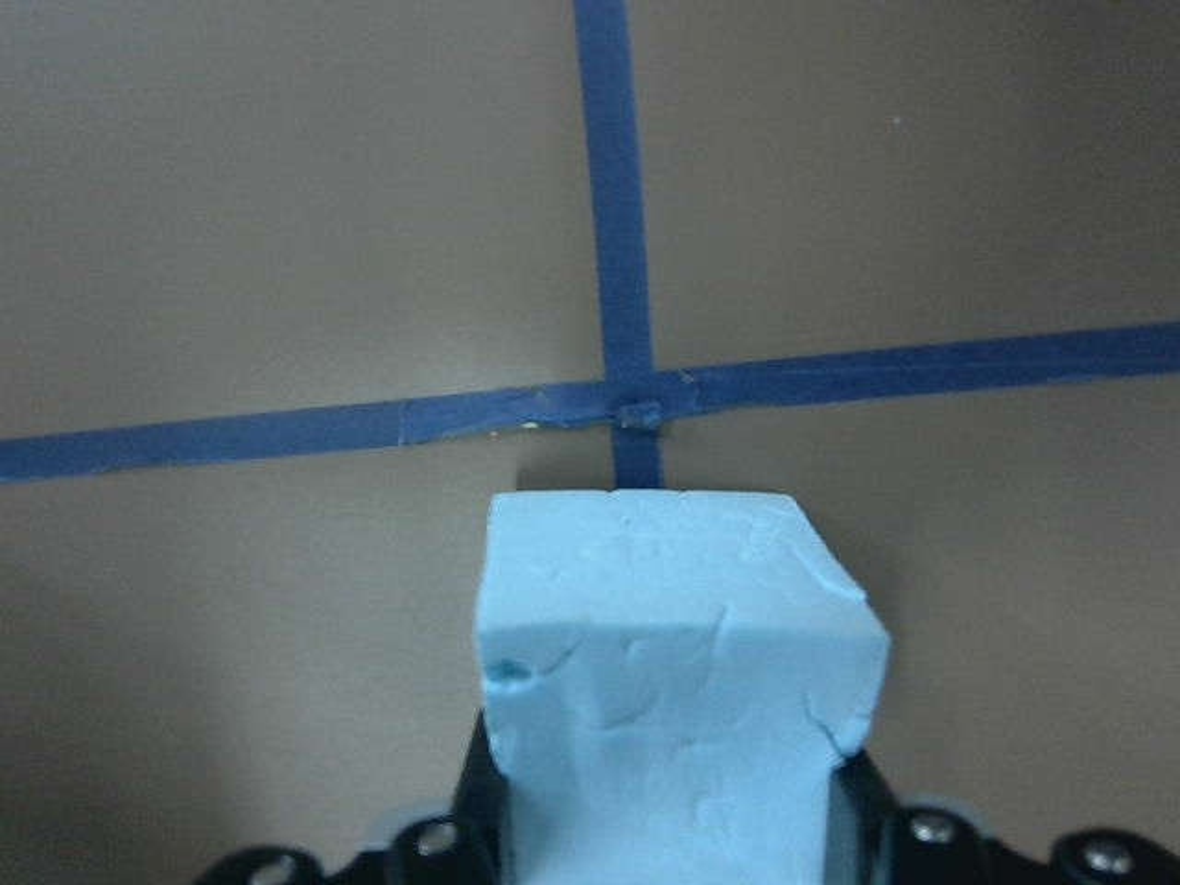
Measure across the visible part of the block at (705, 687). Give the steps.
Real size ≈ 6.0 cm
Opposite edges: (483, 687), (878, 687)
Apparent size = 878 - 483 = 395 px
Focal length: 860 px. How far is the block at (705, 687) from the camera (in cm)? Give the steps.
Distance = focal length · real size / apparent size = 860 · 6.0 / 395 = 13.1 cm
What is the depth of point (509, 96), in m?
0.169
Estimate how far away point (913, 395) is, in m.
0.173
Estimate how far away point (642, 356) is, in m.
0.177
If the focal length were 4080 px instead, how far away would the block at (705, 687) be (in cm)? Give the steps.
Distance = focal length · real size / apparent size = 4080 · 6.0 / 395 = 62.0 cm
